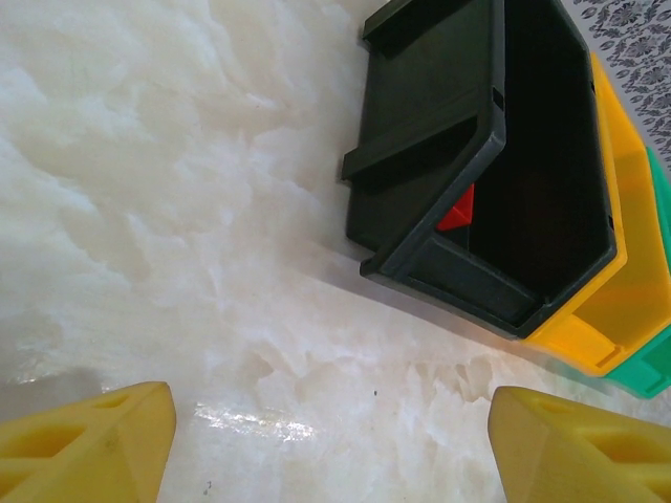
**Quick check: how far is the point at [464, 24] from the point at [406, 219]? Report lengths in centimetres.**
8.9 centimetres

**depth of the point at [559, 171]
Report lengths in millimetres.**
230 millimetres

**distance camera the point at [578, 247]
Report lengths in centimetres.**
20.8 centimetres

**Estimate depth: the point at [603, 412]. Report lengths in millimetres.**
77 millimetres

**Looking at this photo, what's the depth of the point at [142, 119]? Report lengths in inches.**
5.4 inches

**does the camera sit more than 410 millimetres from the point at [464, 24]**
No

